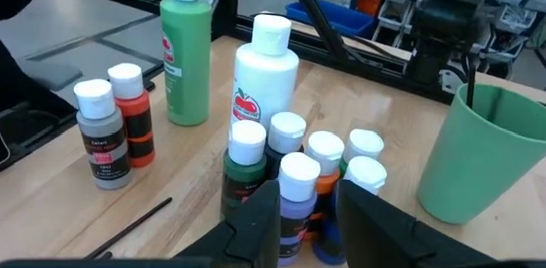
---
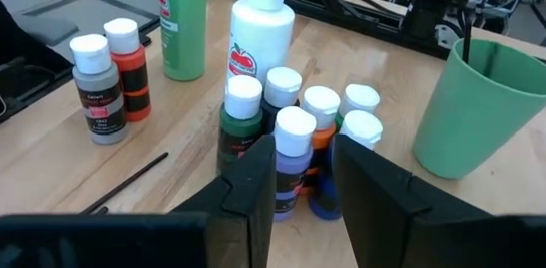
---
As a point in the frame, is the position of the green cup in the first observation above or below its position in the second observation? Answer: Below
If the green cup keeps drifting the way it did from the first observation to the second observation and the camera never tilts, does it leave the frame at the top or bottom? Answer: Top
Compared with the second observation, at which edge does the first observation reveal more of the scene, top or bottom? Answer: Top
